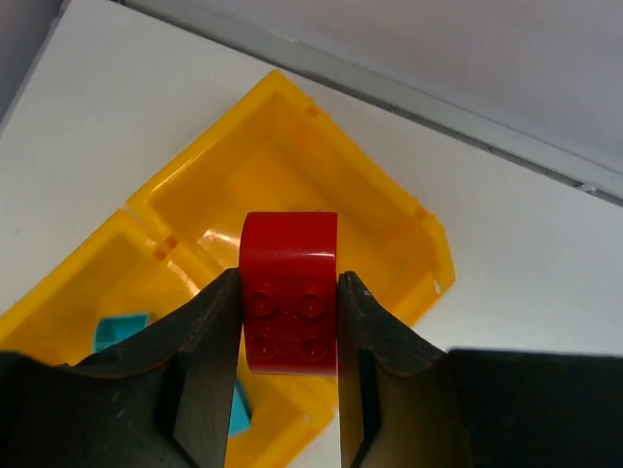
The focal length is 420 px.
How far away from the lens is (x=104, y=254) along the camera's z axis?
0.235m

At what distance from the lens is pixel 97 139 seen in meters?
0.313

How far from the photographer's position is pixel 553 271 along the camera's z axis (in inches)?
13.14

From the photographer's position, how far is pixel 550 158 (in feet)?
1.150

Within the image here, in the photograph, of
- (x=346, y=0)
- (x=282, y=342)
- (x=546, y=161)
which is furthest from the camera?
(x=546, y=161)

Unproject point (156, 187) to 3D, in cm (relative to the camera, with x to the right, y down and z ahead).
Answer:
(-8.7, -2.6, 23.4)

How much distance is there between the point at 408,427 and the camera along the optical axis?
0.174ft

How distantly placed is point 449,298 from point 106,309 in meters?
0.251

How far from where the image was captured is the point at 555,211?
341mm

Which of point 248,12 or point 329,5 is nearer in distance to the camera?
point 329,5

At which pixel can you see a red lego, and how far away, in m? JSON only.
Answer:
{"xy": [289, 291], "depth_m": 0.133}

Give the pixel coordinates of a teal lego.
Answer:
[122, 329]

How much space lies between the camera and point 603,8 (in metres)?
0.220

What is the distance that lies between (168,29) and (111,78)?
0.196 feet

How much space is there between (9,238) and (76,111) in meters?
0.105

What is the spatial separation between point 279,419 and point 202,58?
0.271 meters

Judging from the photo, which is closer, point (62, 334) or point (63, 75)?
point (62, 334)

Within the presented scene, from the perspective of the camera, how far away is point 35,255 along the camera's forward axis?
0.297 metres

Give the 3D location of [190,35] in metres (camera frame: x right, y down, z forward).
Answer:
(-0.097, -0.159, 0.332)
